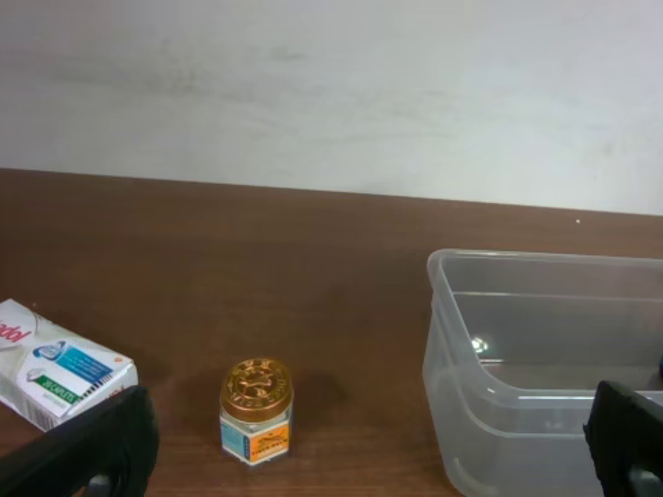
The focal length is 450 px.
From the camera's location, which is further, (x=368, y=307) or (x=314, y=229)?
(x=314, y=229)

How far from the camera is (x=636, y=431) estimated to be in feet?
0.242

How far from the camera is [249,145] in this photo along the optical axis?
1.974 feet

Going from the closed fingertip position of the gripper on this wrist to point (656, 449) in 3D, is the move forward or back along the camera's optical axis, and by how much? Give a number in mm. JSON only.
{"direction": "back", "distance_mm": 27}

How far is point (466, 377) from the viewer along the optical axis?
0.706 ft

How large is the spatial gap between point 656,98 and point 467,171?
274mm

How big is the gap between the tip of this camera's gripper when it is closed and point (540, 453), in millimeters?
179

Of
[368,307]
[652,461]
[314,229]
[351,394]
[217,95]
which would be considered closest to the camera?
[652,461]

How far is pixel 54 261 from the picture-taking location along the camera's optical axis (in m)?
0.440

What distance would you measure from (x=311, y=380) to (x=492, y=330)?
0.141 metres

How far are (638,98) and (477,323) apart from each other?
46.6 cm

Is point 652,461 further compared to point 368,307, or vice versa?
point 368,307

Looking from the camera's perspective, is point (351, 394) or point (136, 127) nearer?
point (351, 394)

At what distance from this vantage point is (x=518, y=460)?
227 mm

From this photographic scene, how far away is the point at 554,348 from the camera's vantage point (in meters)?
0.343

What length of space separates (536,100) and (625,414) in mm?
584

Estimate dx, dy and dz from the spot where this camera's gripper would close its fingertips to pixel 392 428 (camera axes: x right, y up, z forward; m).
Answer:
(0.032, -0.085, 0.198)

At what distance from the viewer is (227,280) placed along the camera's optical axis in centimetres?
43.0

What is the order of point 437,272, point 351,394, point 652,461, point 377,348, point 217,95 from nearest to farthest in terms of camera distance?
1. point 652,461
2. point 437,272
3. point 351,394
4. point 377,348
5. point 217,95

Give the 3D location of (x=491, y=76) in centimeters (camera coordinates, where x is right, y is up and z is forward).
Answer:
(20.5, 22.1, 55.6)

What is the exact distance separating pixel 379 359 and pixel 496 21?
1.431 feet

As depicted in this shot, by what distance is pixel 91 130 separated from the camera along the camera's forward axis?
1.945 ft

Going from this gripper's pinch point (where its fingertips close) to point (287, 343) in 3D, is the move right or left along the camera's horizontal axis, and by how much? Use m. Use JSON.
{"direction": "left", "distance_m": 0.042}

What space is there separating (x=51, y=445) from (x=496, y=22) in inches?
23.59

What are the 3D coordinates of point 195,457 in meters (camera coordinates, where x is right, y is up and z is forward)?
(-0.079, -0.123, 0.270)

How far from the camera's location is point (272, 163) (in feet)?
2.014

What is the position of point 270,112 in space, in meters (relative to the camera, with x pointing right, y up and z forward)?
(-0.076, 0.173, 0.582)
